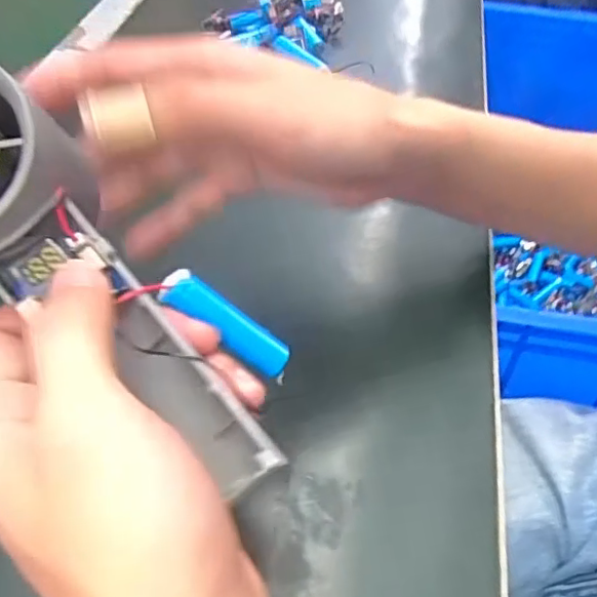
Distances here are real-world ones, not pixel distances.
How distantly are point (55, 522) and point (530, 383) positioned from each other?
42.0 cm

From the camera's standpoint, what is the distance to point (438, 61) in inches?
29.19

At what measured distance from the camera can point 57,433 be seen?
14.3cm

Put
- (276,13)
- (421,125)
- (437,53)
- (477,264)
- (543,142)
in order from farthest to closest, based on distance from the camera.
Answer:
(437,53) > (276,13) > (477,264) > (543,142) > (421,125)

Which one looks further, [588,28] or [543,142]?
[588,28]

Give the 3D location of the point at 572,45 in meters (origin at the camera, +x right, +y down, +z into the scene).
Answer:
(0.365, -0.333, 0.769)

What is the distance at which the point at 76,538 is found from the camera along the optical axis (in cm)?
13.6

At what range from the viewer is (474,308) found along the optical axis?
35.8 cm

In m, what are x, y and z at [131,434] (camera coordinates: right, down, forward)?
(-0.038, 0.032, 0.142)

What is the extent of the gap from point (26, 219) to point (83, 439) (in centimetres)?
7.8

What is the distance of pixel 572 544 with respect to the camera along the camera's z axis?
1.169ft

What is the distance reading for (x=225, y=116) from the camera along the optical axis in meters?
0.207

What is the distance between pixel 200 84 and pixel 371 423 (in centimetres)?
23.1

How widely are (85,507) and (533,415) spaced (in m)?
0.348

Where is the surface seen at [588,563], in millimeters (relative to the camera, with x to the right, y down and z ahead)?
(183, 167, 353)

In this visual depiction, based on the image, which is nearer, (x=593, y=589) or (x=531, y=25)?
(x=593, y=589)

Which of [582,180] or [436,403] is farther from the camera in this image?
[436,403]

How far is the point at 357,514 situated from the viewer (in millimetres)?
348

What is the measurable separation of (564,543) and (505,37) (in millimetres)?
648

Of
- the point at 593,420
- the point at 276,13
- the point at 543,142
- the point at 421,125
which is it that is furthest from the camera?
the point at 276,13

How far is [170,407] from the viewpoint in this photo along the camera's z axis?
19.3 cm

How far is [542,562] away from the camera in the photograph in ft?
1.217

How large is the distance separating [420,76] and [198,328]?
0.648 metres
